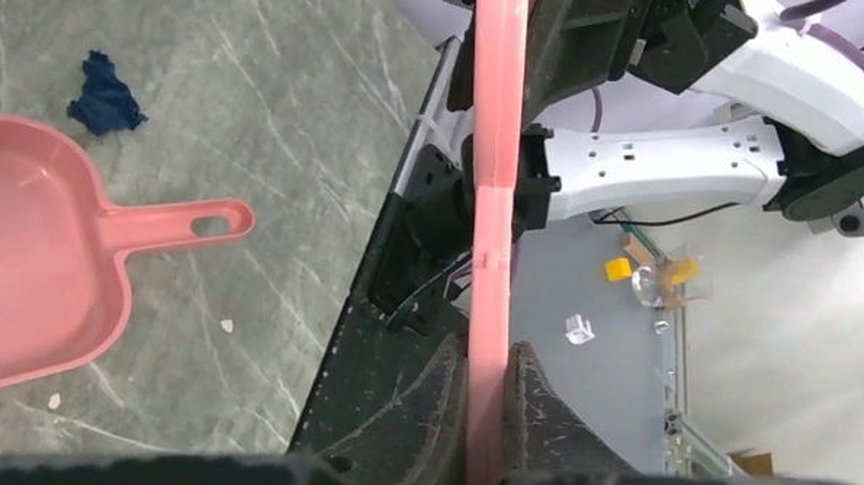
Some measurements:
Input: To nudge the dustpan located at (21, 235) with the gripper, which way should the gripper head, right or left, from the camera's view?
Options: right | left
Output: left
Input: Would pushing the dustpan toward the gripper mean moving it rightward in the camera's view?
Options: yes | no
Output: yes
